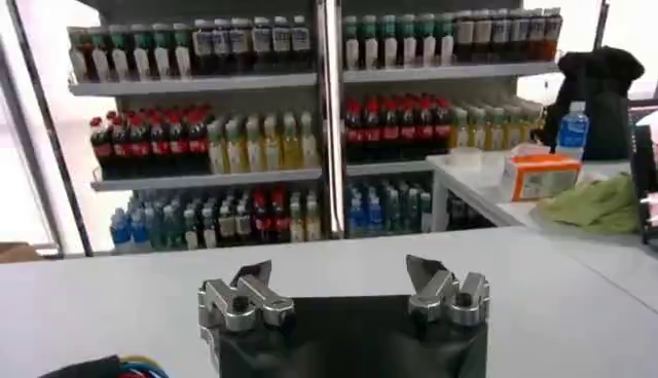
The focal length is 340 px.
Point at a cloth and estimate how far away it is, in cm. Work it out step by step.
Position in the image: (594, 206)
Endpoints: (582, 182), (593, 231)
Span in the image = √((593 − 582)² + (231 − 182)²) = 50 px
Physical span ≈ 10.0 cm
Depth = focal length × physical span / span in the image = 340 × 10.0 / 50 = 68.0 cm
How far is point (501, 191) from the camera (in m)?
0.844
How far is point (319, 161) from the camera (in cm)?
136.1
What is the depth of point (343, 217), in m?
1.347
